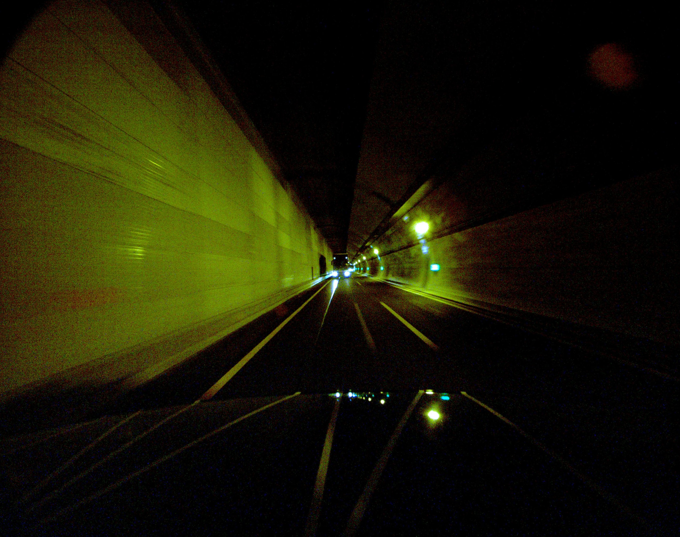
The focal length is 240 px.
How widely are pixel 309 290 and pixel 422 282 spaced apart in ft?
27.9

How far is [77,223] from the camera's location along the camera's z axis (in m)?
3.43

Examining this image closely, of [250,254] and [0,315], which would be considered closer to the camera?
[0,315]

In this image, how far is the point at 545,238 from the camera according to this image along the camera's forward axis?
21.6 feet

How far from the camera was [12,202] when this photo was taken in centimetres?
275

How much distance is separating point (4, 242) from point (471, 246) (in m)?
12.1

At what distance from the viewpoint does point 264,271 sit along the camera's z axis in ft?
37.2

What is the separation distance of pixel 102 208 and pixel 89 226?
40cm

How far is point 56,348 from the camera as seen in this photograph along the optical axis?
3098 millimetres

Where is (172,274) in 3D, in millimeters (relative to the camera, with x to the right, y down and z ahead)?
(-3723, 77, 5272)

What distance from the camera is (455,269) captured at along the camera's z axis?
12.0 metres

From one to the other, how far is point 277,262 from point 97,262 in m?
10.2

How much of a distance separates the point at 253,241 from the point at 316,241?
25.4 m

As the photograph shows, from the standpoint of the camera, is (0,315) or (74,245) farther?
(74,245)

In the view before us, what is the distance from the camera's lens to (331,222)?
33.7m

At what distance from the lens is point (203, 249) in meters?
6.49

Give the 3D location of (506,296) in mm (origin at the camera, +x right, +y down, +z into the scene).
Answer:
(5552, 860, 8024)

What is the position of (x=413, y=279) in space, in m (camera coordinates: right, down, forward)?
(5.68, 0.64, 18.95)

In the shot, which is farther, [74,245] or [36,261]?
[74,245]

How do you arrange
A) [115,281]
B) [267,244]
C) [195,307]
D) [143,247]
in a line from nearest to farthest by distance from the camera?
1. [115,281]
2. [143,247]
3. [195,307]
4. [267,244]

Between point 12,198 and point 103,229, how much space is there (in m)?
1.08

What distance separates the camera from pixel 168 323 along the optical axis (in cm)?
504

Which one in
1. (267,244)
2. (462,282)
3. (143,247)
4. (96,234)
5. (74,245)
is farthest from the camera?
(267,244)
